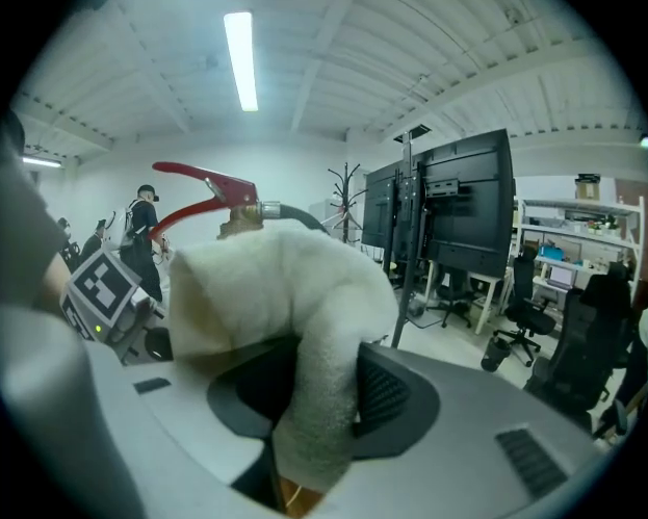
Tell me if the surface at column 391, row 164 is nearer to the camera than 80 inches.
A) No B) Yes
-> B)
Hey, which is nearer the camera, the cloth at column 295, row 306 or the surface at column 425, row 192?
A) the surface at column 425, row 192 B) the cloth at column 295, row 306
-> B)
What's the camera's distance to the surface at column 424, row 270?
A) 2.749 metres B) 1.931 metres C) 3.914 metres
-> A)
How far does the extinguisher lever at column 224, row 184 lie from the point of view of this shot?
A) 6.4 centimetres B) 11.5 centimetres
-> B)
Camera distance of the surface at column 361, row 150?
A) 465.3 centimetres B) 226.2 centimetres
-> B)
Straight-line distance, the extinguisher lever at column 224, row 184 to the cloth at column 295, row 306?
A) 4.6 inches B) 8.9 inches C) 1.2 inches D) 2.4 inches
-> A)
